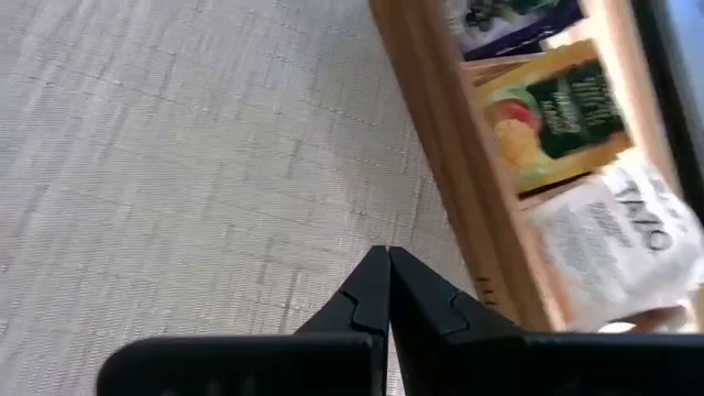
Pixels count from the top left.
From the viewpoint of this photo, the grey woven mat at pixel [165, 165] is 171 millimetres away.
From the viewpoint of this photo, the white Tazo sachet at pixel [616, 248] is 176 millimetres away.
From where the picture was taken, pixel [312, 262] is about 186 millimetres away.
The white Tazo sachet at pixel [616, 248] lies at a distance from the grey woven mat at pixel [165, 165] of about 225 millimetres.
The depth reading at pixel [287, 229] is 185 millimetres.
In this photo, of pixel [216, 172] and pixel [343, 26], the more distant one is pixel [343, 26].
